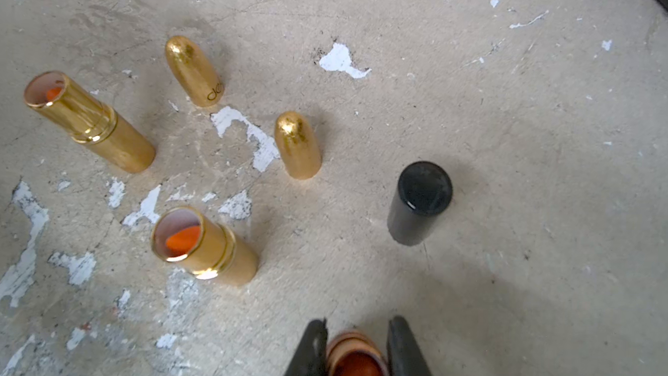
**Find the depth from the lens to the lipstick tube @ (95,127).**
The lipstick tube @ (95,127) sits about 142 millimeters away.

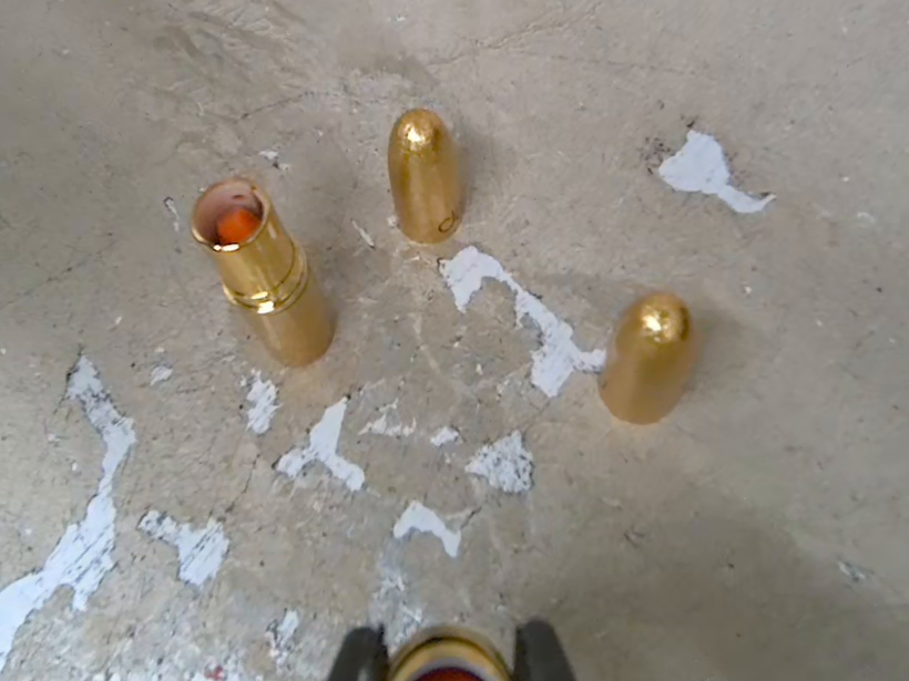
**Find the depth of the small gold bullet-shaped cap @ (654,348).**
The small gold bullet-shaped cap @ (654,348) sits about 156 millimeters away.

